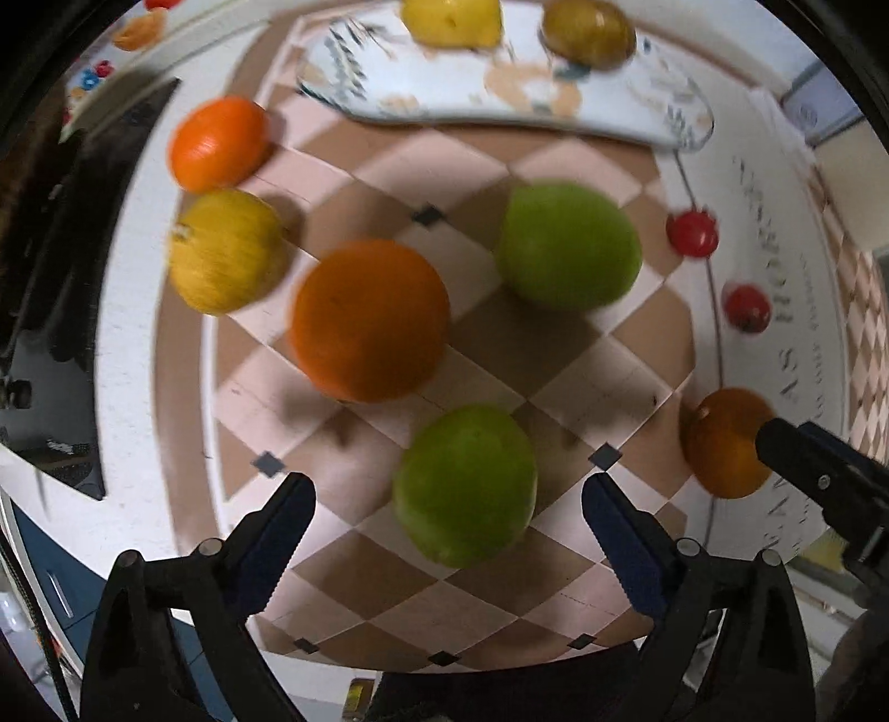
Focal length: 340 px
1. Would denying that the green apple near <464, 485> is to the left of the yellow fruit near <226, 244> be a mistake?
no
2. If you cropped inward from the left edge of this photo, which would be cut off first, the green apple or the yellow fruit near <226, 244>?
the yellow fruit
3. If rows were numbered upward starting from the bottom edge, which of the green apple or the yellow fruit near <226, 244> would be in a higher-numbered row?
the yellow fruit
